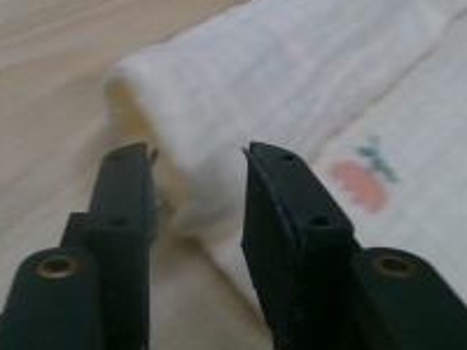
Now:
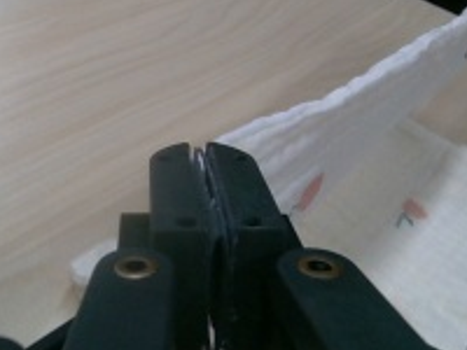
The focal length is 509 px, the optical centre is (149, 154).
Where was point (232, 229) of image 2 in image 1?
on the gripper
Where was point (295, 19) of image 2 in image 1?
out of view
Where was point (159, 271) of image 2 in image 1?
on the gripper
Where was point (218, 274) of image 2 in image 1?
on the gripper
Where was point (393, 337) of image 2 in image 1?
on the gripper
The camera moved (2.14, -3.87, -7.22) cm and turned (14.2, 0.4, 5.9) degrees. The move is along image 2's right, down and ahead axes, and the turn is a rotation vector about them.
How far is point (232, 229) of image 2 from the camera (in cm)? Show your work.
Same point in image 1: it moves with the camera, so can't triangulate
Estimated depth ~ 7.2 cm
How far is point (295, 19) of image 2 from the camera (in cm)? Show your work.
Same point in image 1: out of view, so can't triangulate
Estimated depth ~ 46.4 cm
